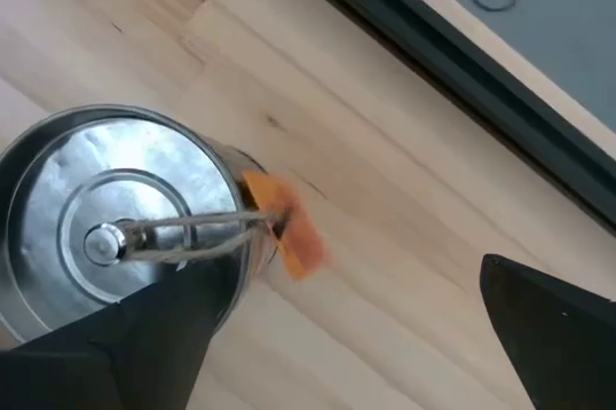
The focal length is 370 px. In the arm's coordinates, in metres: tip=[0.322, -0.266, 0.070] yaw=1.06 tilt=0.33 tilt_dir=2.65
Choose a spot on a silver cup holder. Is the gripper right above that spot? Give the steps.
Silver cup holder: at (111, 238)
Going straight down, the gripper lands at: (341, 238)
Offset right in the image: about -0.067 m
Offset up in the image: about 0.009 m
Image right, in the arm's axes = (cos(yaw), sin(yaw)) = (cos(1.06), sin(1.06)) = (0.489, 0.872)
Image up, in the arm's axes = (-sin(yaw), cos(yaw)) = (-0.872, 0.489)
Move = offset right * image right + offset up * image up = -0.067 * (0.489, 0.872) + 0.009 * (-0.872, 0.489) = (-0.041, -0.054) m
Target = tip + move = (0.322, -0.266) + (-0.041, -0.054) = (0.281, -0.320) m
Distance to move = sqrt((-0.041)^2 + (-0.054)^2) = 0.068 m
Lined up (within 0.02 m)? 0.068 >= 0.02, so no
